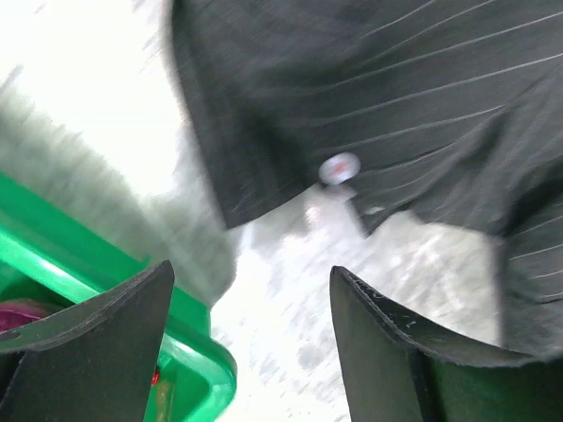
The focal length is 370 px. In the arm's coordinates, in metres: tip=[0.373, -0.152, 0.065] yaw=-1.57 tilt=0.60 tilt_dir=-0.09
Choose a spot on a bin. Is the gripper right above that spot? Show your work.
Bin: at (200, 363)
Spot straight below the gripper: (248, 234)
Gap right in the image: about -0.021 m
Gap up in the image: about -0.042 m
Image right, in the arm's axes = (cos(yaw), sin(yaw)) = (cos(-1.57), sin(-1.57)) = (0.001, -1.000)
Image up, in the arm's axes = (-sin(yaw), cos(yaw)) = (1.000, 0.001)
Move = gap right * image right + gap up * image up = -0.021 * (0.001, -1.000) + (-0.042) * (1.000, 0.001) = (-0.042, 0.021) m
Goal = tip + move = (0.373, -0.152) + (-0.042, 0.021) = (0.331, -0.131) m
Length of the move = sqrt((-0.042)^2 + 0.021^2) = 0.047 m
Lined up (within 0.02 m)? 0.047 >= 0.02, so no
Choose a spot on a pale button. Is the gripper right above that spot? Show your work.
Pale button: at (340, 168)
Spot straight below the gripper: (248, 234)
Gap right in the image: about 0.037 m
Gap up in the image: about 0.041 m
Image right, in the arm's axes = (cos(yaw), sin(yaw)) = (cos(-1.57), sin(-1.57)) = (0.001, -1.000)
Image up, in the arm's axes = (-sin(yaw), cos(yaw)) = (1.000, 0.001)
Move = gap right * image right + gap up * image up = 0.037 * (0.001, -1.000) + 0.041 * (1.000, 0.001) = (0.041, -0.037) m
Goal = tip + move = (0.373, -0.152) + (0.041, -0.037) = (0.414, -0.189) m
Length of the move = sqrt(0.041^2 + (-0.037)^2) = 0.055 m
Lined up (within 0.02 m)? 0.055 >= 0.02, so no
